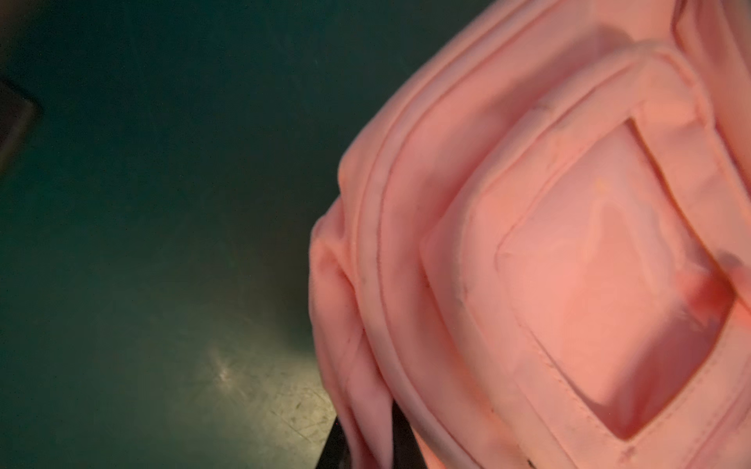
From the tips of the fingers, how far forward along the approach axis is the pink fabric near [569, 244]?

24 mm.

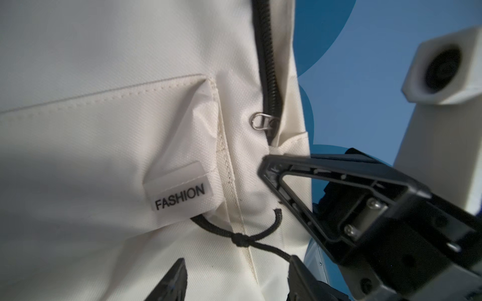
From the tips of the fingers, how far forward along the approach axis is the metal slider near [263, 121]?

39 mm.

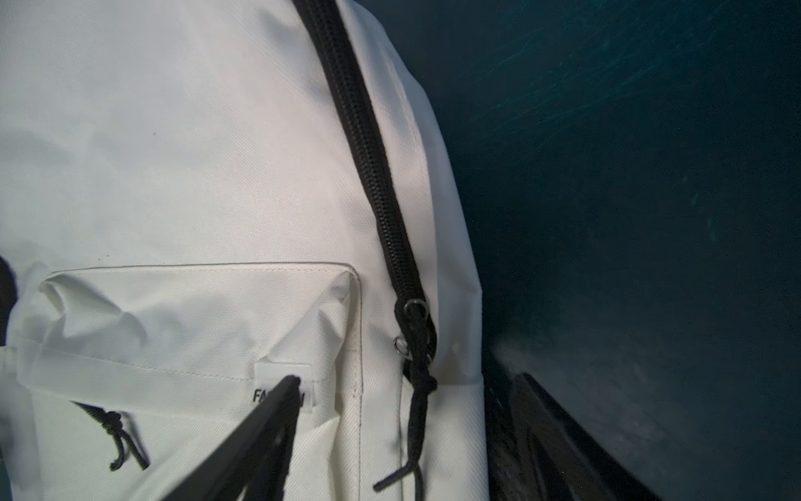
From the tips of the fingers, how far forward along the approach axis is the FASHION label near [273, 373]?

44 mm.

